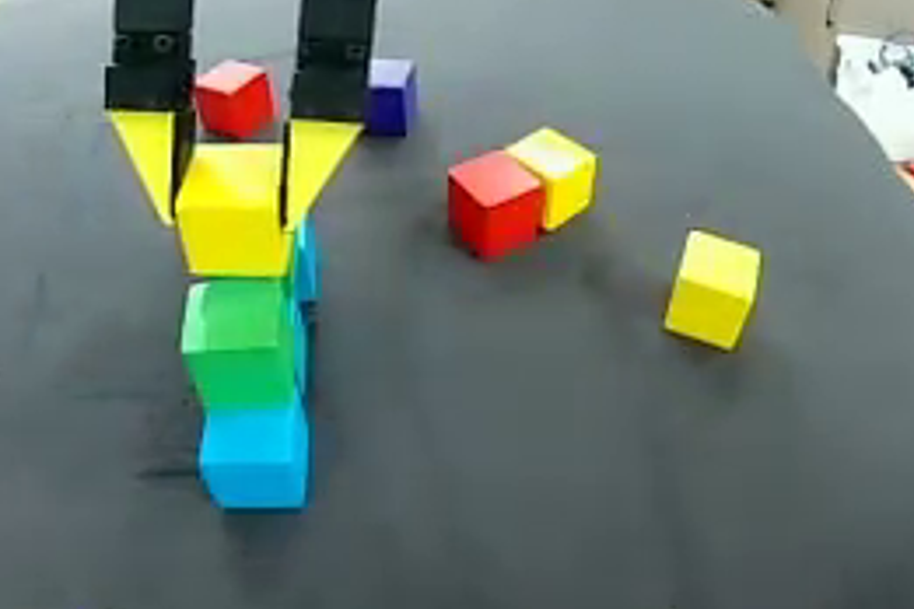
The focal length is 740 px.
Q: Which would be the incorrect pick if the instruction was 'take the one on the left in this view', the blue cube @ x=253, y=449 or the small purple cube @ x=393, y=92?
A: the small purple cube
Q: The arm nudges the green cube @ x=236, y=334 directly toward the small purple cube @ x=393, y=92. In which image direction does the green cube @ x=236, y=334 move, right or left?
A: right
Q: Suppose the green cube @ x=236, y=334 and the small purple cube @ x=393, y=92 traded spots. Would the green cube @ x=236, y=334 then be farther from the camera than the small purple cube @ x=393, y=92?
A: yes
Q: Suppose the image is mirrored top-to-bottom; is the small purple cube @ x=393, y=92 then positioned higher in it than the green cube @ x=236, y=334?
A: no
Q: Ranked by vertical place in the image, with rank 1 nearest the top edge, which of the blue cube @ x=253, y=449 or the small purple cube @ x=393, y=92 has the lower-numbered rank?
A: the small purple cube
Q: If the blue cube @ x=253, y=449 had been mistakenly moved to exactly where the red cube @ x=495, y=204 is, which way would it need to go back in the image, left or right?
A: left
